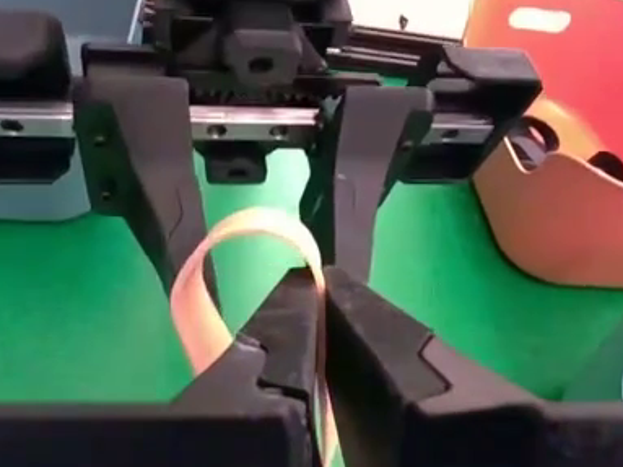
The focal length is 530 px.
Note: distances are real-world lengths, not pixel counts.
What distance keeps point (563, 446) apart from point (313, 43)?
150 mm

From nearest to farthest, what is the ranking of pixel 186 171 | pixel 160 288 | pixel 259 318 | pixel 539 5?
pixel 259 318, pixel 186 171, pixel 160 288, pixel 539 5

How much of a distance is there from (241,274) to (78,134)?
0.804 ft

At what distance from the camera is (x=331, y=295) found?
9.0cm

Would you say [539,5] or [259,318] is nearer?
[259,318]

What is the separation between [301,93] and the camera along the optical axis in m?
0.168

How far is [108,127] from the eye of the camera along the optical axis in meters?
0.138

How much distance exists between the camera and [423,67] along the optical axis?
0.580 ft

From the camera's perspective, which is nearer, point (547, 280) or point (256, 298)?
point (256, 298)

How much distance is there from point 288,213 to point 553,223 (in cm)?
18.9

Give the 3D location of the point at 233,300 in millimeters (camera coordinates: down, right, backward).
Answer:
(45, -54, -362)

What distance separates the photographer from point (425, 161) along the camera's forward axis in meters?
0.212

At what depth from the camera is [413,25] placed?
2.146ft

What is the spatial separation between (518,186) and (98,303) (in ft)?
1.004

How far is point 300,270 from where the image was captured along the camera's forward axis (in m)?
0.102

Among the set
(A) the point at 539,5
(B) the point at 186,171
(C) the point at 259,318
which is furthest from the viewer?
(A) the point at 539,5

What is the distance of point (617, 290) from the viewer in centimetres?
44.0

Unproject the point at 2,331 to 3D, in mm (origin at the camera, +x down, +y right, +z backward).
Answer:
(61, -192, -313)

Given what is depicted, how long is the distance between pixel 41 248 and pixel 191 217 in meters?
0.270

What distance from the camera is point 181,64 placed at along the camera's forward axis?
0.154 m

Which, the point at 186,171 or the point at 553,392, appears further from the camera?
the point at 553,392

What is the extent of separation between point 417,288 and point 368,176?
262 mm

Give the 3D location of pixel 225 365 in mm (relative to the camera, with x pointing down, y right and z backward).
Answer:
(16, -11, -66)
